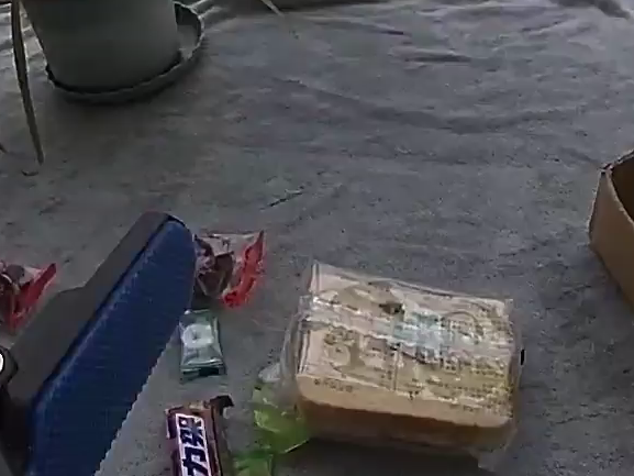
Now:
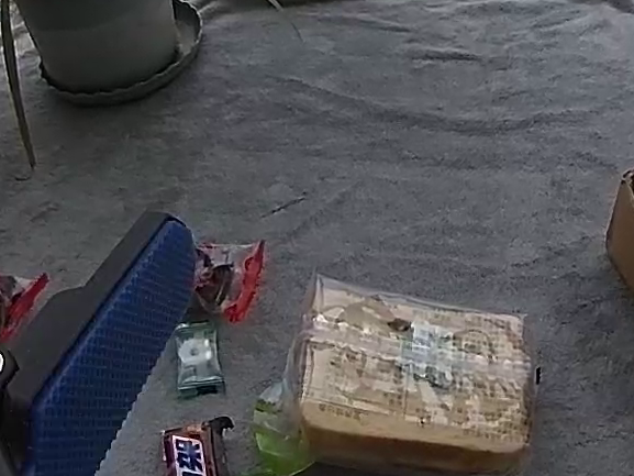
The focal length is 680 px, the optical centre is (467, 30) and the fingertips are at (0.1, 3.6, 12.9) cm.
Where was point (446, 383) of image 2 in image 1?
[434, 361]
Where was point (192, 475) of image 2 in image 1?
[194, 450]
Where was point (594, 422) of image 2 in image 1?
[577, 401]
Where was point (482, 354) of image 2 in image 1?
[469, 335]
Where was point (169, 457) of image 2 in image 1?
[173, 434]
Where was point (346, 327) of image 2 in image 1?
[341, 308]
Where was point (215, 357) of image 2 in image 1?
[216, 341]
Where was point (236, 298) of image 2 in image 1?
[237, 285]
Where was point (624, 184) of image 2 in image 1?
[605, 176]
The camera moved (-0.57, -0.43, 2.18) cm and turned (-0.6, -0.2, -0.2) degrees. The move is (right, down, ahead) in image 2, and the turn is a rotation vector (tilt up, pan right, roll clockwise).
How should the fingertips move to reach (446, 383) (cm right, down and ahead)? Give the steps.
Same point in image 1: (434, 361)
Lens distortion: too large to triangulate
Depth ≈ 27.2 cm
Right of the camera ≈ -1.0 cm
Down from the camera ≈ 15.6 cm
From the fingertips = (right, down, depth) - fingertips = (-1.0, 15.6, 27.2) - (0.1, 3.6, 12.9) = (-1.1, 12.0, 14.3) cm
If I closed now, would that point be between the fingertips? no
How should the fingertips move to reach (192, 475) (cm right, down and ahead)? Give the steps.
Same point in image 1: (194, 450)
Lens distortion: too large to triangulate
Depth ≈ 24.0 cm
Right of the camera ≈ -12.5 cm
Down from the camera ≈ 20.1 cm
From the fingertips = (right, down, depth) - fingertips = (-12.5, 20.1, 24.0) - (0.1, 3.6, 12.9) = (-12.6, 16.5, 11.1) cm
If I closed now, would that point be between the fingertips? no
